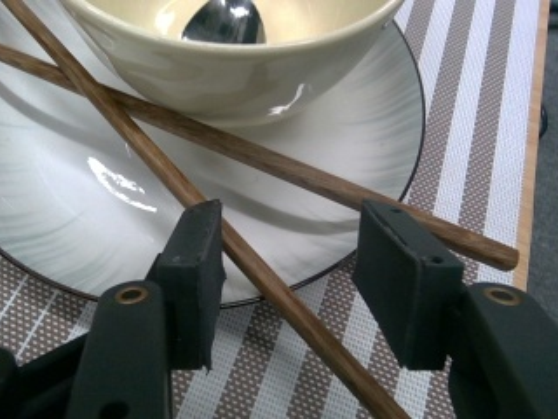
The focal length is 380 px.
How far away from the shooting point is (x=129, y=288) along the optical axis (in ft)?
0.216

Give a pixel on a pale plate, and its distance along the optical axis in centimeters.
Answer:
(20, 175), 13.3 centimeters

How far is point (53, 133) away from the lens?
146 millimetres

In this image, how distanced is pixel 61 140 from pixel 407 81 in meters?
0.141

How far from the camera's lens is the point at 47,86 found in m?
0.152

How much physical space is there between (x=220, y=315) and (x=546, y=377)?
0.338ft

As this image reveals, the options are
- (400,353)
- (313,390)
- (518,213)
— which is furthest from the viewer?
(518,213)

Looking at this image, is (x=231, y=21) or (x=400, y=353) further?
(x=231, y=21)

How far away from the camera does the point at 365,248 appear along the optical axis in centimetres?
9.3

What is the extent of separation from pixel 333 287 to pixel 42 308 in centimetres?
10.6

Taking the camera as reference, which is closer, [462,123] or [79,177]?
[79,177]

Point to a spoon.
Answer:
(225, 21)

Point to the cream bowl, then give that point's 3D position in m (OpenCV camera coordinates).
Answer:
(238,53), at (-0.010, -0.037, 0.090)

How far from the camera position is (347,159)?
157 mm

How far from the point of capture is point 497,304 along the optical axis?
2.62 inches

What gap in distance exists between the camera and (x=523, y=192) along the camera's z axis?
0.176 m

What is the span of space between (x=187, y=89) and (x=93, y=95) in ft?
0.125

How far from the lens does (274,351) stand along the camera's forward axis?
0.442 ft

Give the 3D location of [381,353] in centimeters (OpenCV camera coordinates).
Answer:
(3.7, 5.2, 13.9)

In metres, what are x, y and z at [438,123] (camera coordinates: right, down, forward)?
(0.076, -0.041, 0.185)
